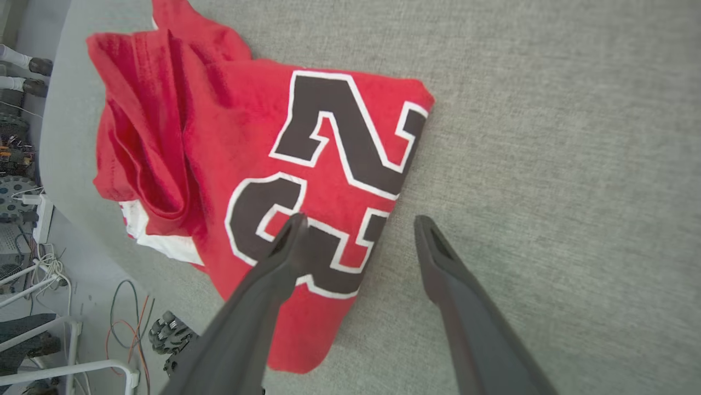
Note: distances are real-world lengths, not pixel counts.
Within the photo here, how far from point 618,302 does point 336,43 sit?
0.586 ft

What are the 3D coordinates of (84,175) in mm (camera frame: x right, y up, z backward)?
(-310, 24, -306)

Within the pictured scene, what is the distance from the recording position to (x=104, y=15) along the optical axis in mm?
292

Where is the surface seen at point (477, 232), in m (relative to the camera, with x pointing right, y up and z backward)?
(0.058, -0.016, -0.120)

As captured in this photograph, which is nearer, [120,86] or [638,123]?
[638,123]

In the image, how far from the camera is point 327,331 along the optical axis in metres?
0.124

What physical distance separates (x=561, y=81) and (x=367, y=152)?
3.38 inches

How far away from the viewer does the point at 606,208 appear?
101mm

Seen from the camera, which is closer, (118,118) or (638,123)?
(638,123)

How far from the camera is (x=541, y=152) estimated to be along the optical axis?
0.362ft

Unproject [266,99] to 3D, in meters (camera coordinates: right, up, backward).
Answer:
(-0.042, 0.050, -0.140)

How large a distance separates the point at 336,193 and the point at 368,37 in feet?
0.302

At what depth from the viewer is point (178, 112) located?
148 mm

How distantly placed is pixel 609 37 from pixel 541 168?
0.193 ft

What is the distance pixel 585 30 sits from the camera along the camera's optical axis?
0.345 ft

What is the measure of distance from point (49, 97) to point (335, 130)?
515mm

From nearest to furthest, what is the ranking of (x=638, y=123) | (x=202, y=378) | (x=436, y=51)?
(x=202, y=378), (x=638, y=123), (x=436, y=51)

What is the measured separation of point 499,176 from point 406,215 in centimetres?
4.5

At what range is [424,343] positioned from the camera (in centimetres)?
13.2

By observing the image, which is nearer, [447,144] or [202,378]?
[202,378]

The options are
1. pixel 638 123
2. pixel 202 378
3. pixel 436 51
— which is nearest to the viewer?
pixel 202 378

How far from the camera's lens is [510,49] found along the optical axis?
0.117 meters

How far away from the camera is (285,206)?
0.386ft
